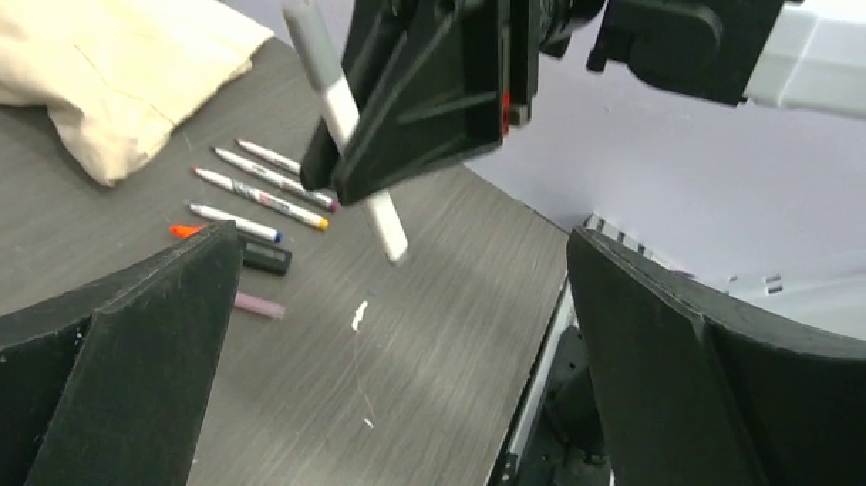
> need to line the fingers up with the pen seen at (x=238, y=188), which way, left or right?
Left
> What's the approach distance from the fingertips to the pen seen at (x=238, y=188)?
23.1cm
